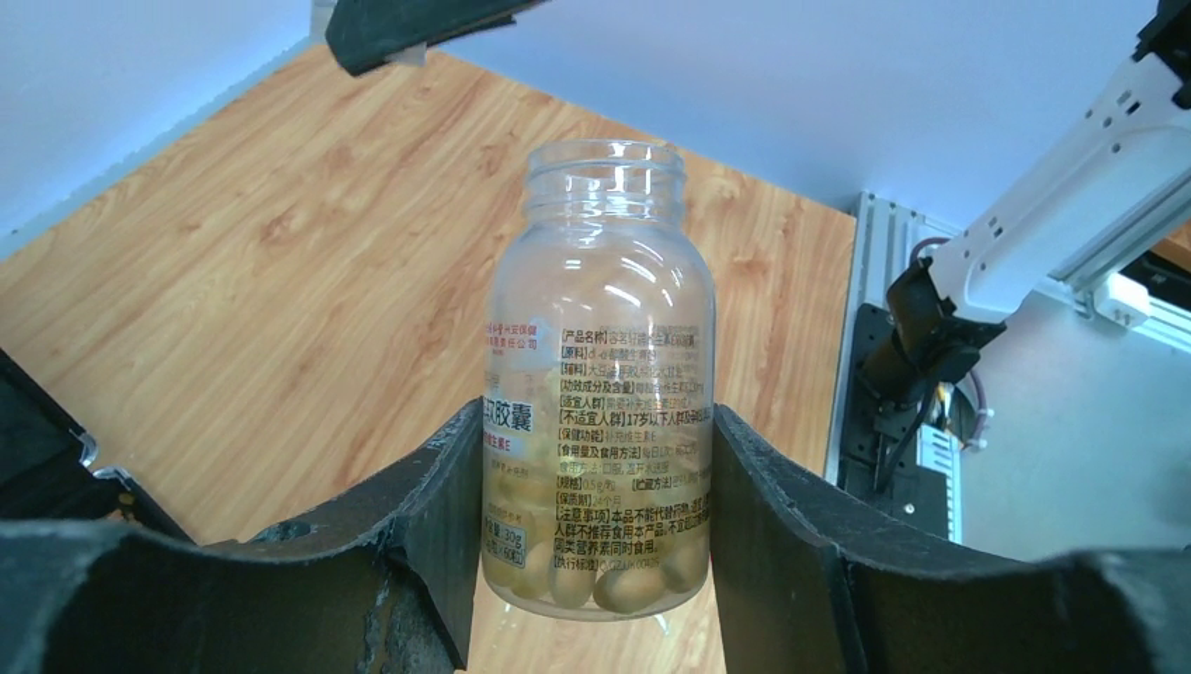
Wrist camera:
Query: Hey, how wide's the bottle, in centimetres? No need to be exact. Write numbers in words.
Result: Five centimetres
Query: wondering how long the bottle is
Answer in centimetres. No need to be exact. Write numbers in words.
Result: Nine centimetres
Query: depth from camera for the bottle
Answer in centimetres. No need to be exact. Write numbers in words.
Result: Eleven centimetres
